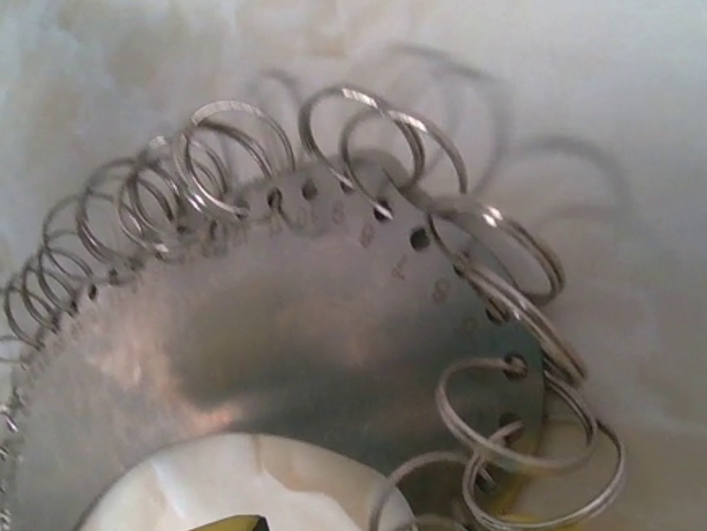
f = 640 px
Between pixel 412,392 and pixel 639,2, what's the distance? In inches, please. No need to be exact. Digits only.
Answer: 3
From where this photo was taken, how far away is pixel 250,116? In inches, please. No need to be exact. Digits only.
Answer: 6
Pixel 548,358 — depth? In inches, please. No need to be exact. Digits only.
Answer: 4
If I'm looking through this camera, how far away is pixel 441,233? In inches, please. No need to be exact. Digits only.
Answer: 4
